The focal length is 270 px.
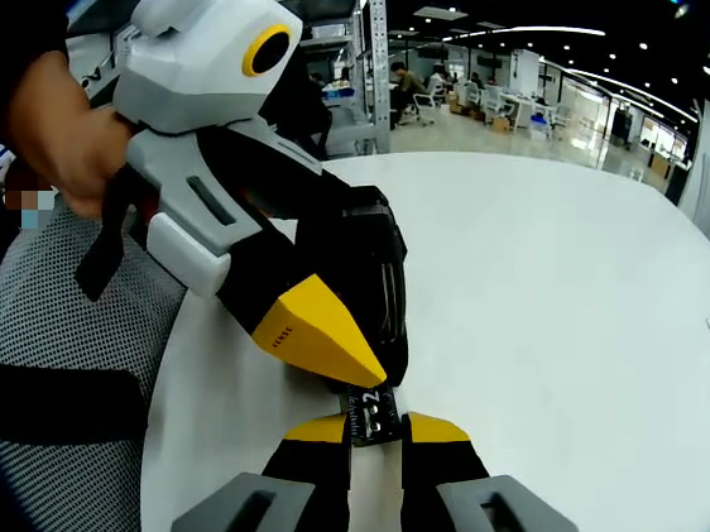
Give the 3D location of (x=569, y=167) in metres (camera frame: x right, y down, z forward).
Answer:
(0.446, -0.221, 0.404)

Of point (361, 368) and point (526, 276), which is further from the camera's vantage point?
point (526, 276)

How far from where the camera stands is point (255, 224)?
0.307 feet

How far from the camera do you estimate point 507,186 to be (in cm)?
32.2

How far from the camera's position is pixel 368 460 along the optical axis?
0.11 m

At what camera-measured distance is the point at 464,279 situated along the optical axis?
193mm

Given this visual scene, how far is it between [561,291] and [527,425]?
0.12 meters

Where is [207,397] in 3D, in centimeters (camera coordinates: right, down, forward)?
(-9.6, 8.1, 13.7)

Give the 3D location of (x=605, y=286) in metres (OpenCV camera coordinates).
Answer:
(0.223, 0.014, 0.160)

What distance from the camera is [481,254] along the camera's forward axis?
214 millimetres

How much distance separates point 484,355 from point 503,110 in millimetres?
4870

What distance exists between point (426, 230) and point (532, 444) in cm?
20.4

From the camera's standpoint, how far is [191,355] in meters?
0.16

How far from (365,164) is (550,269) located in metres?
0.32

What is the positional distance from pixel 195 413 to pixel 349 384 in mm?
105

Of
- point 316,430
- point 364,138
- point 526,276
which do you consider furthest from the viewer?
point 364,138

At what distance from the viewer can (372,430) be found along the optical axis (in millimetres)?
99

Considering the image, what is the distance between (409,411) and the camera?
0.407 feet

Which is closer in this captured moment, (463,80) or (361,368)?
(361,368)

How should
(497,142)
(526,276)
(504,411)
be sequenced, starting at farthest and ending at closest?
1. (497,142)
2. (526,276)
3. (504,411)

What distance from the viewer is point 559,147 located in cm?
304.1

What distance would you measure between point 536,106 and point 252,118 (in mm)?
5003

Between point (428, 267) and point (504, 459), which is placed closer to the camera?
point (504, 459)
